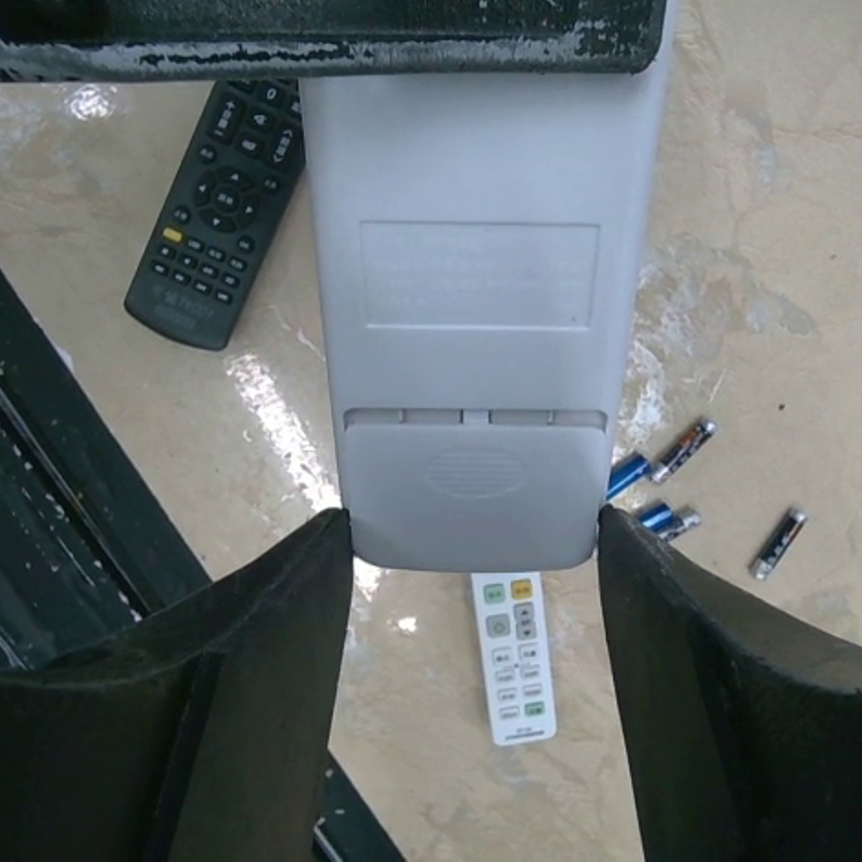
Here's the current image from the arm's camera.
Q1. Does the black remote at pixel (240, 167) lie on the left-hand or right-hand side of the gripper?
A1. left

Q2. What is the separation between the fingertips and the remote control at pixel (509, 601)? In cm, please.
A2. 22.6 cm

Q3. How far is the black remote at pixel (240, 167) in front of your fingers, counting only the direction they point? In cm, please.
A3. 20.3 cm

